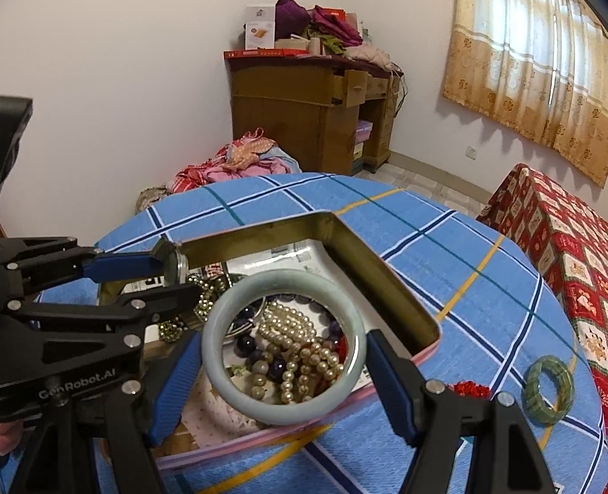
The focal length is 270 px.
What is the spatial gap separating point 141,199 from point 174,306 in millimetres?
1107

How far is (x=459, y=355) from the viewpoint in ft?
0.567

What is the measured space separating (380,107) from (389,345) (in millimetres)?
1832

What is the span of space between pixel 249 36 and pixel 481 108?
1564 mm

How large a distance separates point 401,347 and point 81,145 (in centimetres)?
111.3

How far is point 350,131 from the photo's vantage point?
1232mm

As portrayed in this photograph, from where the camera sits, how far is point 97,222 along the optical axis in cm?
87.7

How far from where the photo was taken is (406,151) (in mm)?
2009

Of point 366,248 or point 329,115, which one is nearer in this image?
point 366,248

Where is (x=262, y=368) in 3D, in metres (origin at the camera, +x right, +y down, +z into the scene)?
(-0.023, 0.070, 0.142)

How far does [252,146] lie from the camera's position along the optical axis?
110.9cm

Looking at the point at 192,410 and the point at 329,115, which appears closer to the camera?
the point at 192,410

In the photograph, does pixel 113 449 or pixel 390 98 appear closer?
pixel 113 449

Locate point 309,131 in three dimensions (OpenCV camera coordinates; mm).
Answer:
(31, -512, 1113)

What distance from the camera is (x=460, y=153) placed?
1.742 metres

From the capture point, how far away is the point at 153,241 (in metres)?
0.239

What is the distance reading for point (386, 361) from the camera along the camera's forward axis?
88 millimetres
